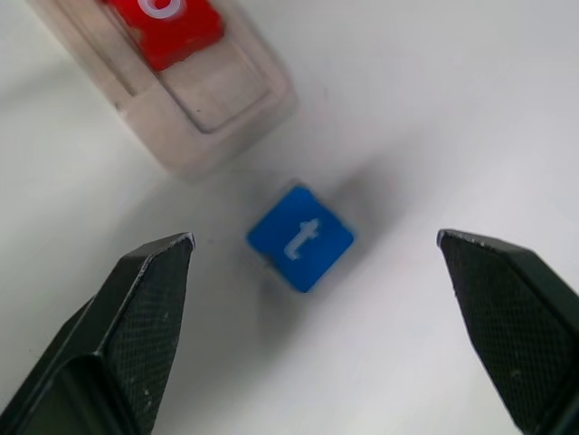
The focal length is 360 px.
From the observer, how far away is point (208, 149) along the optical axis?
0.536ft

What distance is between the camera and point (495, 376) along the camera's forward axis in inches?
3.07

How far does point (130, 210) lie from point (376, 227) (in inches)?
4.47

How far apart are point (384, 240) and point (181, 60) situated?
12.6 cm

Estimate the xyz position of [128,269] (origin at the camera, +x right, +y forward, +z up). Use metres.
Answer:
(-0.031, 0.071, -0.010)

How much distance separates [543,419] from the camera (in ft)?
0.213

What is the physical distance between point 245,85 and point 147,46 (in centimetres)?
4.5

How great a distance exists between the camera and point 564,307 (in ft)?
0.201

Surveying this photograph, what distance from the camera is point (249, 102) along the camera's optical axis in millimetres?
170

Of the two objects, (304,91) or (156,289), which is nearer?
(156,289)

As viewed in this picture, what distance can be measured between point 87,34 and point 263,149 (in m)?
0.092

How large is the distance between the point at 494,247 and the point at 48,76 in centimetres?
18.1

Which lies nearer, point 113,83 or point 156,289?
point 156,289

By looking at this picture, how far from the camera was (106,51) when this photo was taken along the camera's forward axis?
0.157 meters

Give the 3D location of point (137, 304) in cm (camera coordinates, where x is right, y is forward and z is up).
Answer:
(-2.7, 6.6, -1.6)

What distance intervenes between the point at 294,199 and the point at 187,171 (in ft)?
0.165

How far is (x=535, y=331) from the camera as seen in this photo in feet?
0.214

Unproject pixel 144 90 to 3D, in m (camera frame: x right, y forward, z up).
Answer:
(-0.063, 0.159, 0.057)

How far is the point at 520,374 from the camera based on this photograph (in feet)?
0.229

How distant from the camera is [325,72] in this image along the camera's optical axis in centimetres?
18.4
